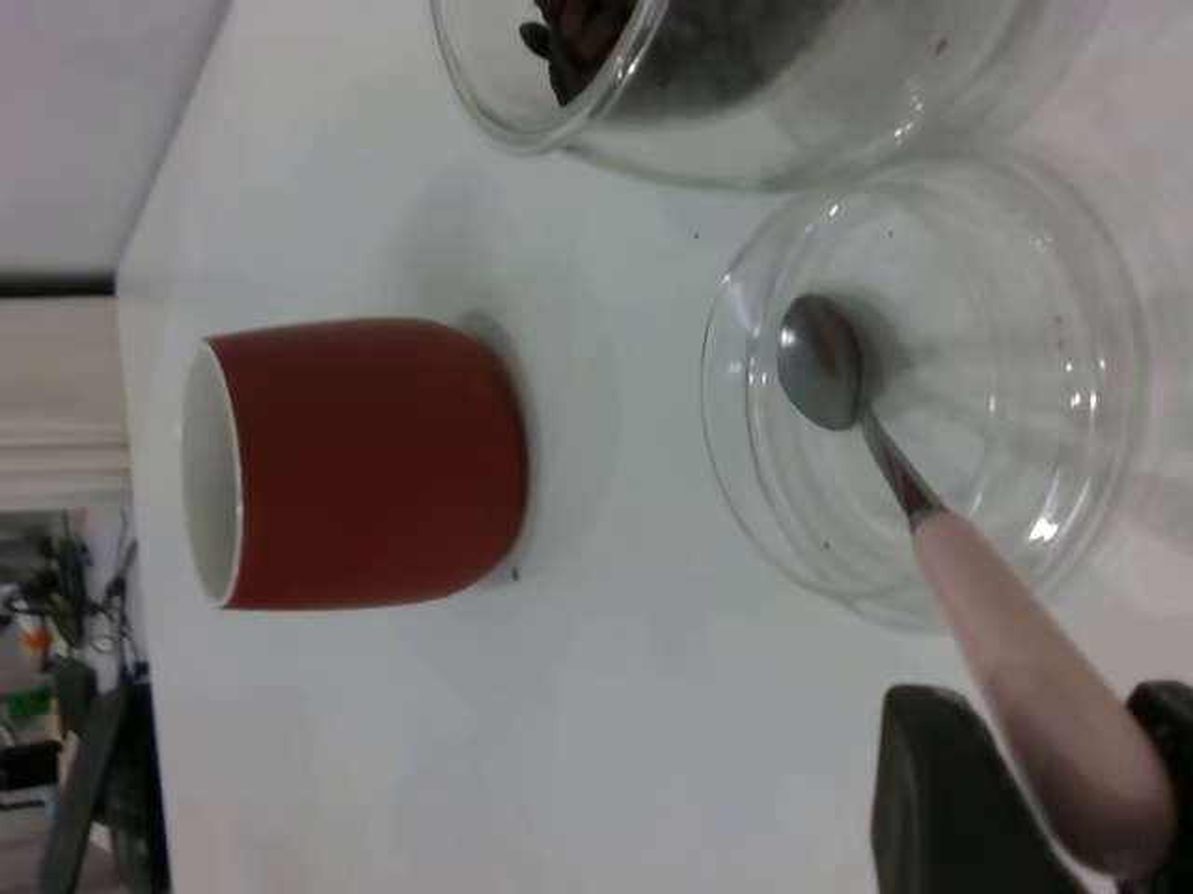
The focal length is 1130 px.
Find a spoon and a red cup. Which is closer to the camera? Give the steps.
Spoon: at (1087, 758), depth ≈ 10.7 cm
Red cup: at (355, 457), depth ≈ 31.5 cm
Compare the depths: 10.7 < 31.5
Answer: spoon
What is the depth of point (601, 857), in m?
0.328
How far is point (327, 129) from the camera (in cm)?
48.6
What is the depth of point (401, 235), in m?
0.424
